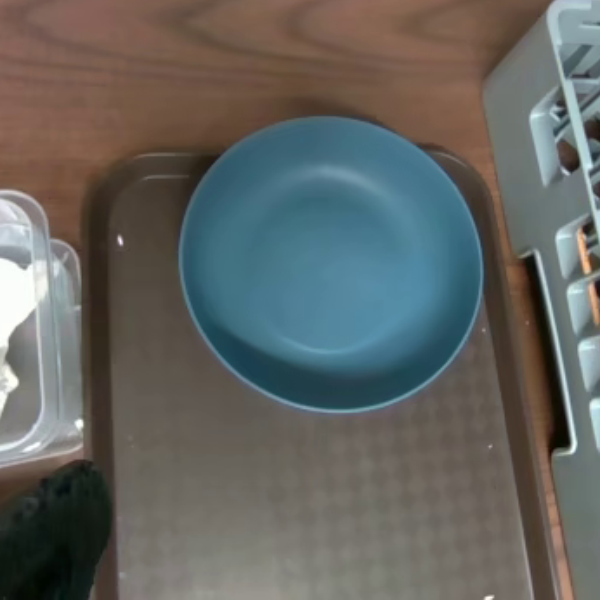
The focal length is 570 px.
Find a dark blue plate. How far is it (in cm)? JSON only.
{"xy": [330, 255], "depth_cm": 41.7}
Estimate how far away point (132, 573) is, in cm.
34.1
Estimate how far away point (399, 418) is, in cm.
40.1
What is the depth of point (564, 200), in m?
0.390
